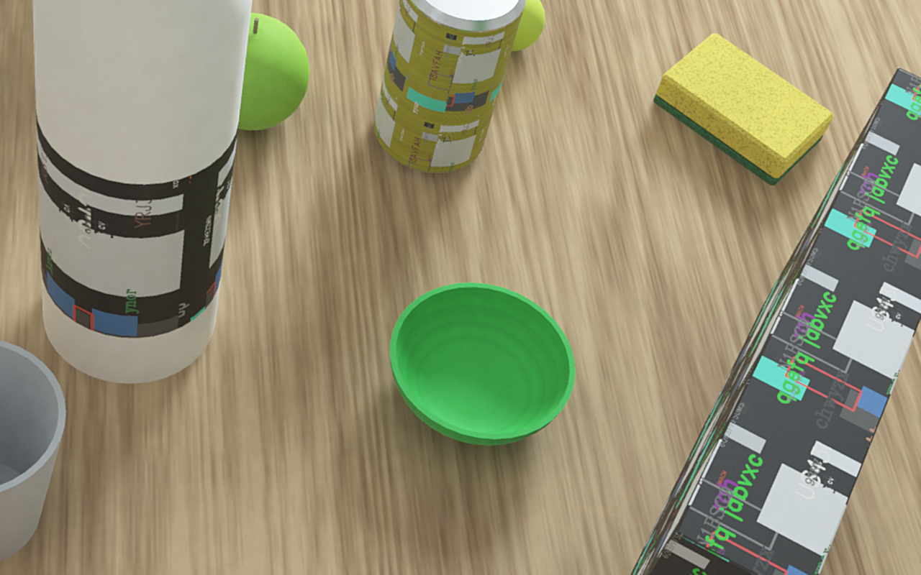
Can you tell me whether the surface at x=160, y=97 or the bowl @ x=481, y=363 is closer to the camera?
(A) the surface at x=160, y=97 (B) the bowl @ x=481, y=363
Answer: A
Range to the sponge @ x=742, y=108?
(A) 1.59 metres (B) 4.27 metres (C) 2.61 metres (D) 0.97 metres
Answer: D
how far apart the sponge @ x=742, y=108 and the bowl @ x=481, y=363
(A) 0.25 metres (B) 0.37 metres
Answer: A
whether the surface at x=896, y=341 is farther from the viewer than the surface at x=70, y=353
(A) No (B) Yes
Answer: A
